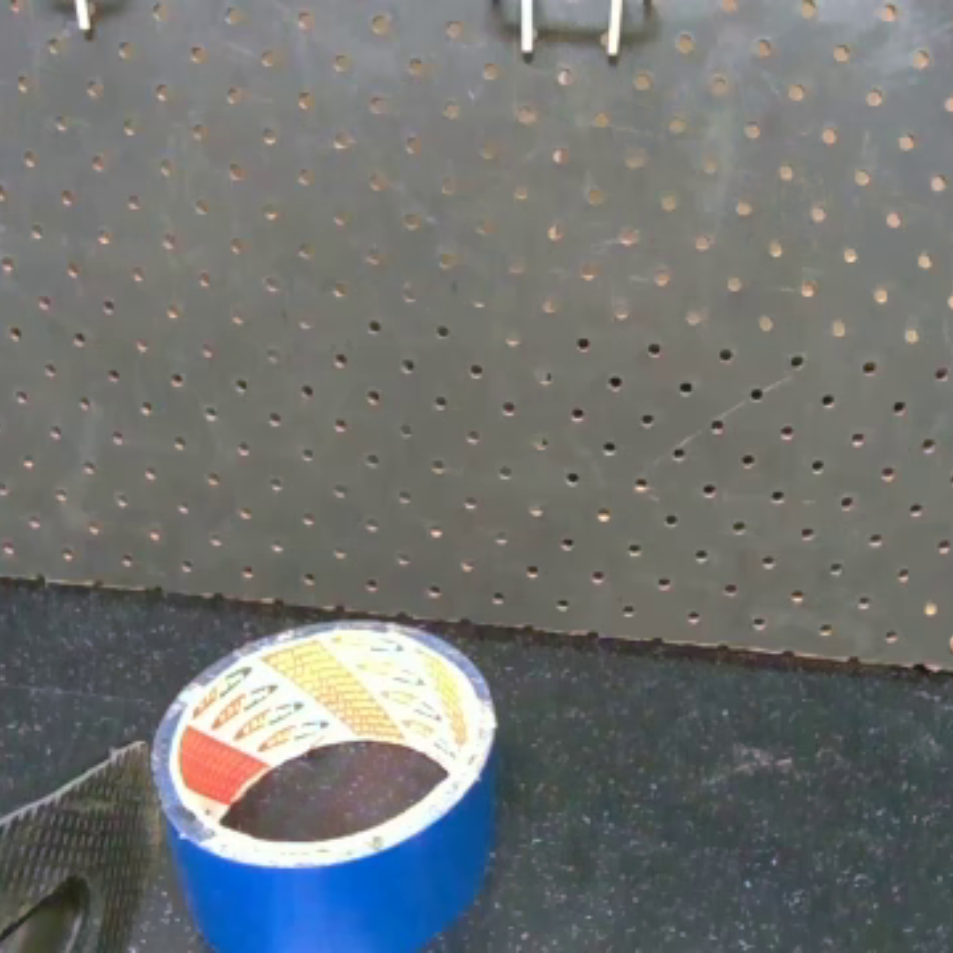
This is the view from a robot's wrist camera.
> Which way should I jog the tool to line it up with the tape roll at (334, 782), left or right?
left
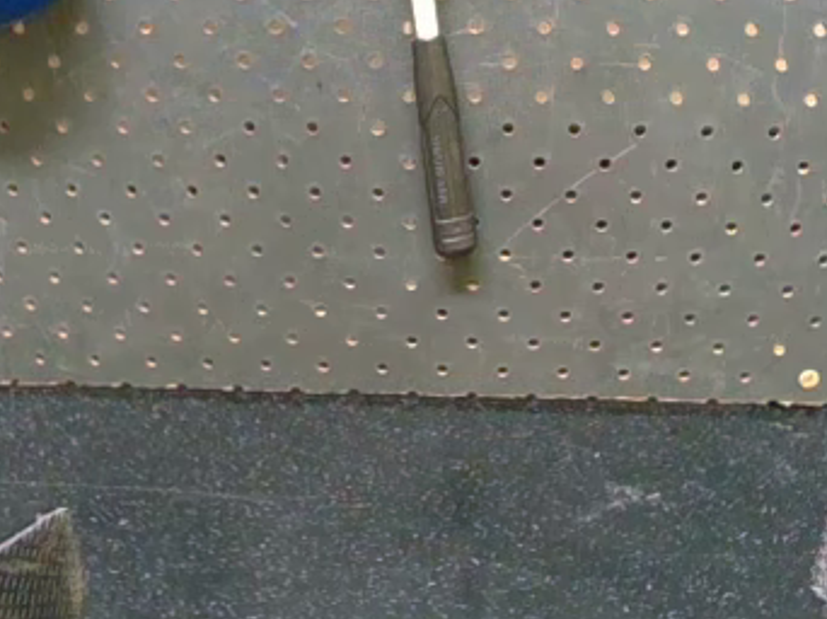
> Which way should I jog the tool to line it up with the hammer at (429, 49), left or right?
left
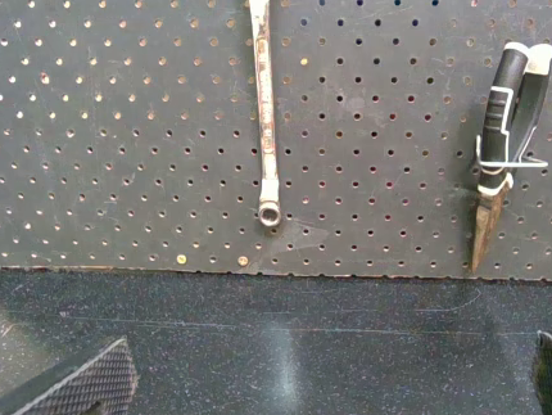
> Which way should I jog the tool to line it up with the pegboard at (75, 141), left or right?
left
